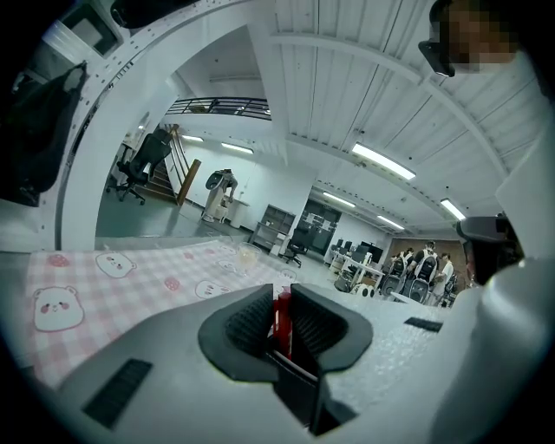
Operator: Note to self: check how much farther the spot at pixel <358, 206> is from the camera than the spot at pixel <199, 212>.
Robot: About 0.95 m.
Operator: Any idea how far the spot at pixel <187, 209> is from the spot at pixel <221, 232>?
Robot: About 1.49 m.
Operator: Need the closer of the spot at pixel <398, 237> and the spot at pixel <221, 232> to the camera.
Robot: The spot at pixel <221, 232>.
